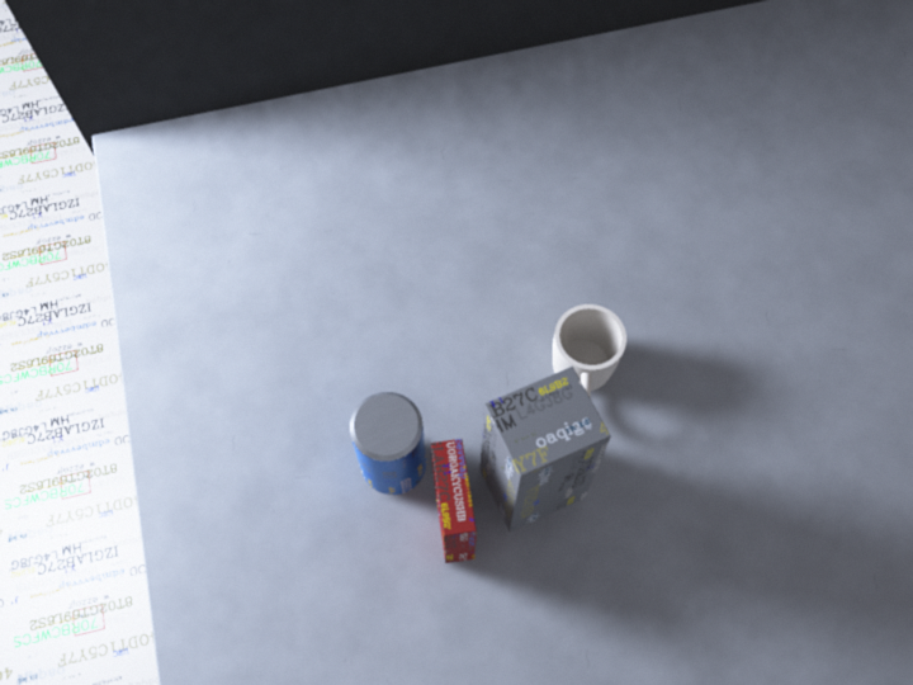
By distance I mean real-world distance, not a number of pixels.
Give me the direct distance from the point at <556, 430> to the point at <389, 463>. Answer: 164 mm.
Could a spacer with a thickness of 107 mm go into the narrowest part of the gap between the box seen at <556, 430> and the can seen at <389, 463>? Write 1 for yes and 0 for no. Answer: 0
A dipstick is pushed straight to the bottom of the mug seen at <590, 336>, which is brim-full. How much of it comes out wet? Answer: 69 mm.
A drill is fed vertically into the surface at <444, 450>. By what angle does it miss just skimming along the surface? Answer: 90°.
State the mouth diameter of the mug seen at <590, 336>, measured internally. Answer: 62 mm.
